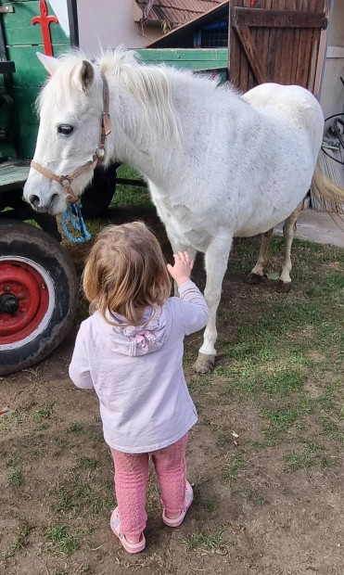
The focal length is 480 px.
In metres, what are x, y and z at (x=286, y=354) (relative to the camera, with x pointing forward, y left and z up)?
(3.17, -0.75, -0.44)

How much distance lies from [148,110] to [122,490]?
1.79 m

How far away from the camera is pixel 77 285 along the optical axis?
118 inches

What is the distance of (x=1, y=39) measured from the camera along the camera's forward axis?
333cm

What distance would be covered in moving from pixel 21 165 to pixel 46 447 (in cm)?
185

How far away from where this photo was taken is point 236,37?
4.57 metres

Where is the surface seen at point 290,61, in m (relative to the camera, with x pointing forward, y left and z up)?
(5.26, -1.30, 2.47)

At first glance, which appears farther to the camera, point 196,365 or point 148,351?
point 196,365

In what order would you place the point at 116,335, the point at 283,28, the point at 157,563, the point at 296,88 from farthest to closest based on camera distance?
1. the point at 283,28
2. the point at 296,88
3. the point at 157,563
4. the point at 116,335

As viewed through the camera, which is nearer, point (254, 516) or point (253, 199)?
point (254, 516)

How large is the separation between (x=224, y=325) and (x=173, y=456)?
182cm

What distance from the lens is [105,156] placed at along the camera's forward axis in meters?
2.42

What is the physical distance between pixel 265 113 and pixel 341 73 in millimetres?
3758

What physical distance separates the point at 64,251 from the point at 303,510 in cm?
192

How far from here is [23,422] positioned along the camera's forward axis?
102 inches

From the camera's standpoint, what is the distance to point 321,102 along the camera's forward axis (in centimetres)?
627

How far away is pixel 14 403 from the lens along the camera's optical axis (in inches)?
108

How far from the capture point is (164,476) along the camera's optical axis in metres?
1.87

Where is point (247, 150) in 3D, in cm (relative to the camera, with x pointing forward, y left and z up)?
(288, -45, 82)

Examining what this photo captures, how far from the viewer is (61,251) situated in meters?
2.92

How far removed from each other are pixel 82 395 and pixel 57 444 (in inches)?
15.8

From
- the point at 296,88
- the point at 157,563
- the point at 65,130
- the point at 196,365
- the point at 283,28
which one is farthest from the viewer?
the point at 283,28

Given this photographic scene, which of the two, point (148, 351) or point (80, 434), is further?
point (80, 434)
